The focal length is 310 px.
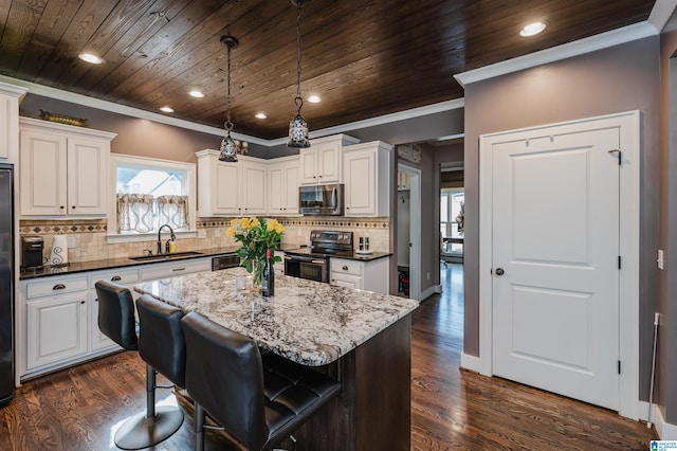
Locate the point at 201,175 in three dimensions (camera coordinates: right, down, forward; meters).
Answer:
(-1.94, -0.71, 4.44)

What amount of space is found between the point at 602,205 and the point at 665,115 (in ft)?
2.13

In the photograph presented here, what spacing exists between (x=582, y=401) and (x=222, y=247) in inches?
176

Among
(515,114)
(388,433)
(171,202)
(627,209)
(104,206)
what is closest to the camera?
(388,433)

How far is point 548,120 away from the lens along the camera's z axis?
2500 millimetres

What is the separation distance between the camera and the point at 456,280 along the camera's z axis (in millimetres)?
7148

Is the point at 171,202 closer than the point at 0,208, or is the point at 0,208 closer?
the point at 0,208

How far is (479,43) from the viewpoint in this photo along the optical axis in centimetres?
238

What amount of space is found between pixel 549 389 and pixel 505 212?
1.47m

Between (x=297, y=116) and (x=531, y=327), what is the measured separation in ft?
8.18

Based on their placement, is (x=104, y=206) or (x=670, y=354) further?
(x=104, y=206)

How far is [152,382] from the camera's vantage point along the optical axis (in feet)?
6.98

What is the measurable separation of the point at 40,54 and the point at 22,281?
185 cm

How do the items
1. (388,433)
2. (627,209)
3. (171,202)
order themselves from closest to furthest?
(388,433) → (627,209) → (171,202)

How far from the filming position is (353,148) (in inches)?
161

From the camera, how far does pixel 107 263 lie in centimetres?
327

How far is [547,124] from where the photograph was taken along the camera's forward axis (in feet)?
8.18

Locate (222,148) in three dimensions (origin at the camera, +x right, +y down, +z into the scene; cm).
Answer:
(-87, -57, 235)

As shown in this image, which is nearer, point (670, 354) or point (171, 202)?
point (670, 354)

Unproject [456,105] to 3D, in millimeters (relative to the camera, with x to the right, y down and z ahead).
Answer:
(1330, -1354, 3539)

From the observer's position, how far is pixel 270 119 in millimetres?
4277

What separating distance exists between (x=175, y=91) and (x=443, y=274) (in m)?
6.80

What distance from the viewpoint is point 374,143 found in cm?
391
